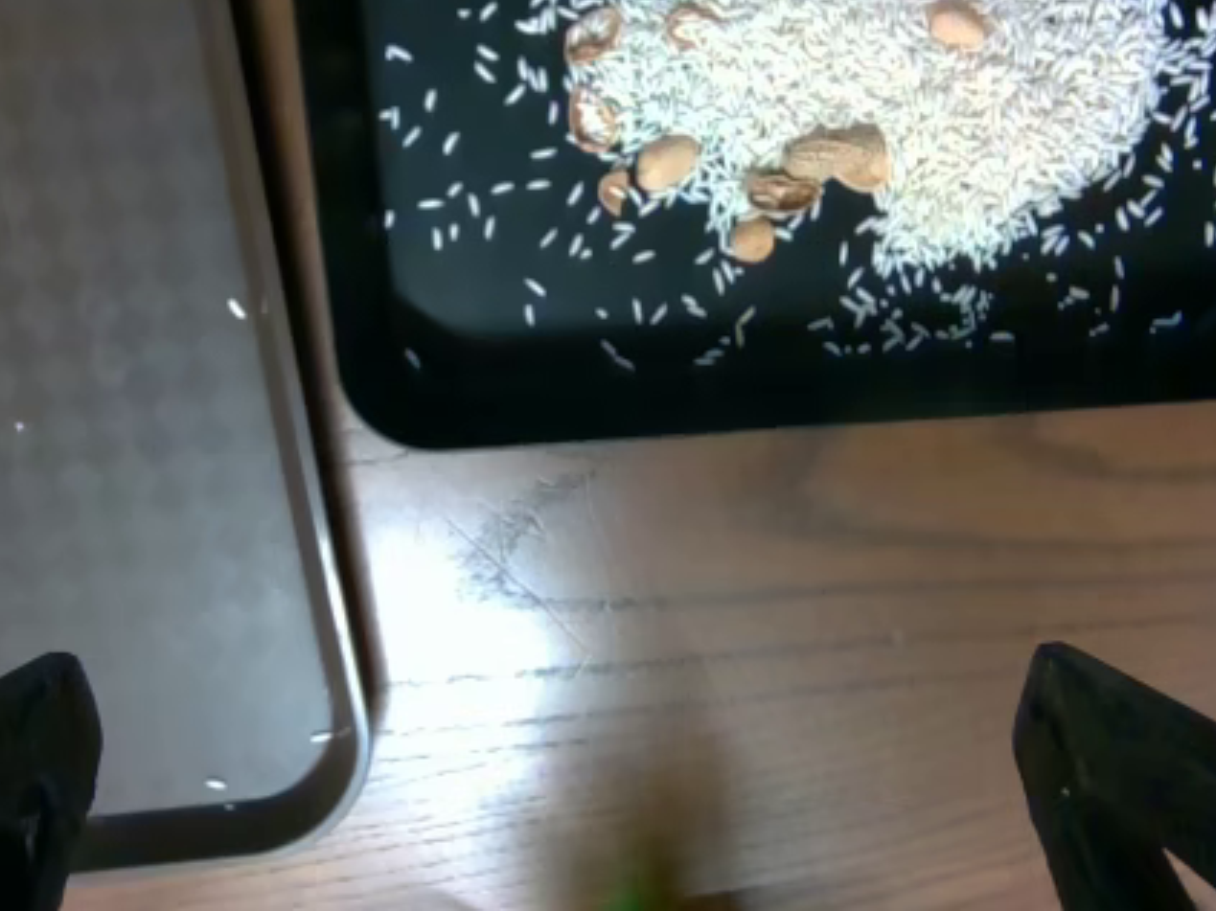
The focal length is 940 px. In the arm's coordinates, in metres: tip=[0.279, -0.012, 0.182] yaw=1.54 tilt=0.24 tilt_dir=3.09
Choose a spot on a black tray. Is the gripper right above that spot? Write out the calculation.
Black tray: pixel (461, 380)
Spot straight below the gripper: (539, 384)
Error right in the image ≈ -0.024 m
Error up in the image ≈ 0.000 m
Image right, in the arm's axes = (cos(yaw), sin(yaw)) = (cos(1.54), sin(1.54)) = (0.031, 1.000)
Image up, in the arm's axes = (-sin(yaw), cos(yaw)) = (-1.000, 0.031)
Move = error right × image right + error up × image up = -0.024 × (0.031, 1.000) + 0.000 × (-1.000, 0.031) = (-0.001, -0.024) m
Target = tip + move = (0.279, -0.012) + (-0.001, -0.024) = (0.278, -0.036) m
Distance to move = √((-0.001)² + (-0.024)²) = 0.024 m
Lined up (within 0.02 m)? 0.024 ≥ 0.02, so no
